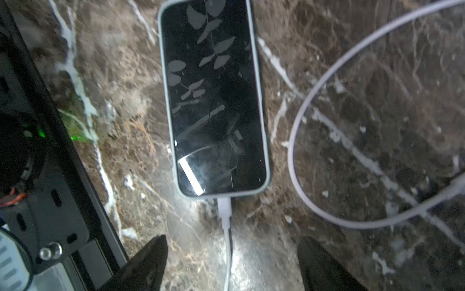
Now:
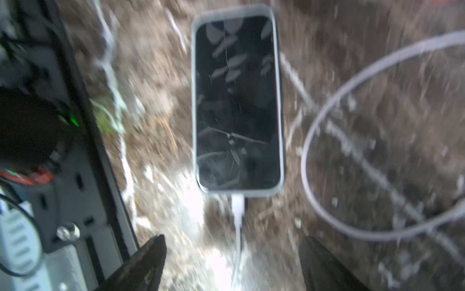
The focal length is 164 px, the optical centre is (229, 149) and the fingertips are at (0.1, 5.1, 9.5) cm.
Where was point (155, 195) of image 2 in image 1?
[139, 204]
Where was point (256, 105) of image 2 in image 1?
[234, 97]
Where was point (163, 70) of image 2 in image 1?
[132, 68]
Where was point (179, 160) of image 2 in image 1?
[159, 165]
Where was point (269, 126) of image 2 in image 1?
[250, 120]
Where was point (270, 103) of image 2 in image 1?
[250, 95]
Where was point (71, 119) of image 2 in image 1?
[39, 132]
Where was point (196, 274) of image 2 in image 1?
[189, 280]
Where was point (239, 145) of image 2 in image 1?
[220, 143]
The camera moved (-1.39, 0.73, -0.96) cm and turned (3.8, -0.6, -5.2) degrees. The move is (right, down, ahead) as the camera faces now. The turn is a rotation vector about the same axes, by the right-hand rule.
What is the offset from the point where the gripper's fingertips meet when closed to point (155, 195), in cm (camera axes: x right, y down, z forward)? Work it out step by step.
Match in image 1: (139, 204)
Lens distortion: small
Corrected for the turn = (139, 204) rotated by (-3.8, 0.6, 5.2) degrees = (134, 207)
Parallax in x = 134 - 155 = -21 px
Pixels from centre = 134 - 229 = -95 px
Depth = (focal length * move right - pixels from centre * move ahead) / parallax = (164 * (-1.39) - (-95) * (-0.96)) / (-21) = (-227.96 - 91.2) / (-21) = -319.16 / (-21) = 15.2 cm
Right of the camera ~ -6.9 cm
Down from the camera ~ 4.0 cm
From the fingertips = (right, down, depth) - fingertips = (-6.9, 4.0, 15.2) - (0.1, 5.1, 9.5) = (-7.0, -1.1, 5.7) cm
If I closed now, would that point be between the fingertips? no
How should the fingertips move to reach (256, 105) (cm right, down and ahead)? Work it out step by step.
Match in image 1: (234, 97)
Lens distortion: small
Corrected for the turn = (234, 97) rotated by (-3.8, 0.6, 5.2) degrees = (240, 109)
Parallax in x = 240 - 256 = -16 px
Pixels from centre = 240 - 229 = 11 px
Depth = (focal length * move right - pixels from centre * move ahead) / parallax = (164 * (-1.39) - 11 * (-0.96)) / (-16) = (-227.96 - (-10.56)) / (-16) = -217.4 / (-16) = 13.6 cm
Right of the camera ~ 2.2 cm
Down from the camera ~ -3.4 cm
From the fingertips = (right, down, depth) - fingertips = (2.2, -3.4, 13.6) - (0.1, 5.1, 9.5) = (2.1, -8.5, 4.1) cm
If I closed now, would that point be between the fingertips? no
